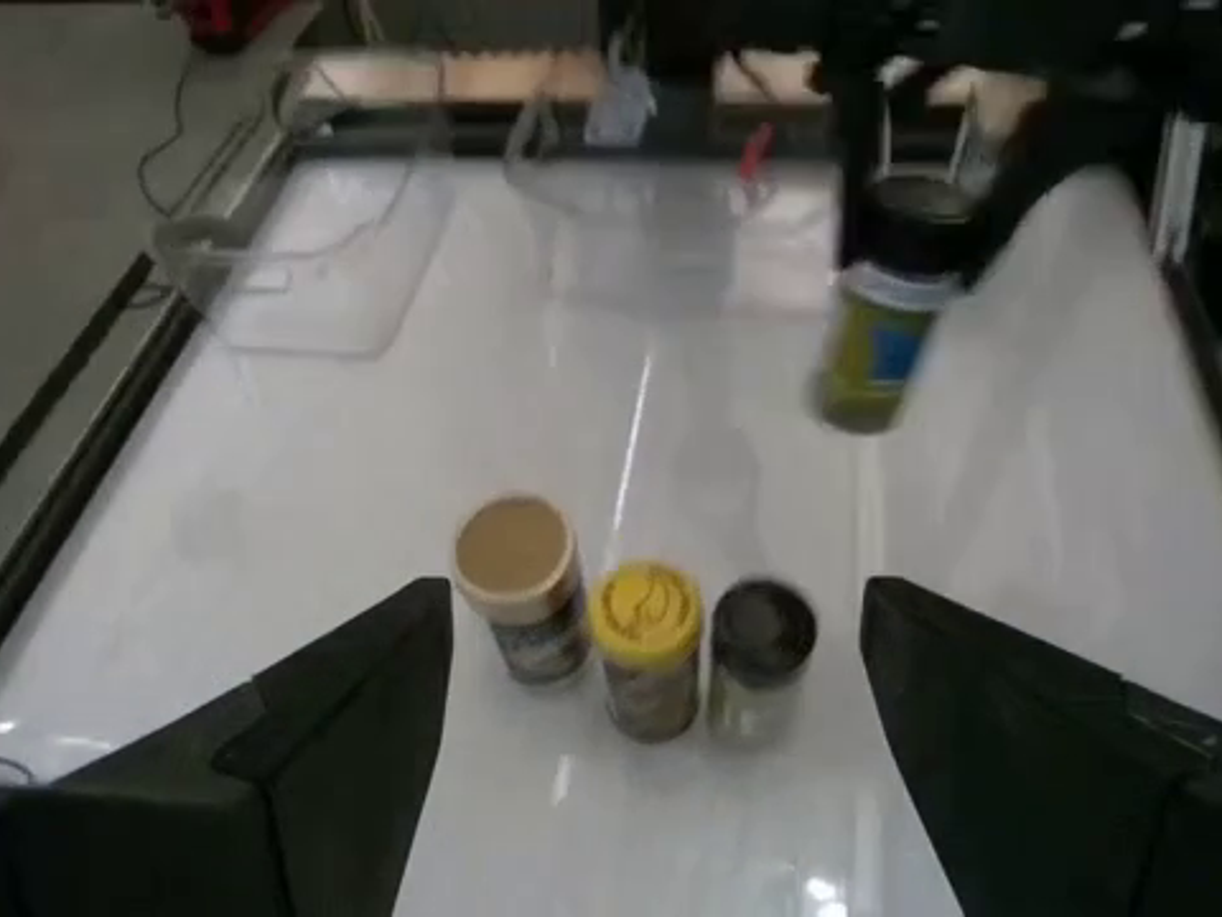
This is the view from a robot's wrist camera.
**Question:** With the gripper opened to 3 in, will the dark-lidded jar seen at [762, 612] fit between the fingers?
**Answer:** yes

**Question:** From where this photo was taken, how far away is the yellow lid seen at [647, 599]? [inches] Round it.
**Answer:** Depth: 14 in.

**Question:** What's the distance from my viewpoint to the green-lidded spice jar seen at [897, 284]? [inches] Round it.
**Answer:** That's 13 in.

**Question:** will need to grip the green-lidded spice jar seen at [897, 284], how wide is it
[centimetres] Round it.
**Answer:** I'd estimate 4 cm.

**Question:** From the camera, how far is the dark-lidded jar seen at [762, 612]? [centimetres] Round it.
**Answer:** Looks like 35 cm.

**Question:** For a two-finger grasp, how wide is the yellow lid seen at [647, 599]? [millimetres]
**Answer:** I'd put it at 48 mm.

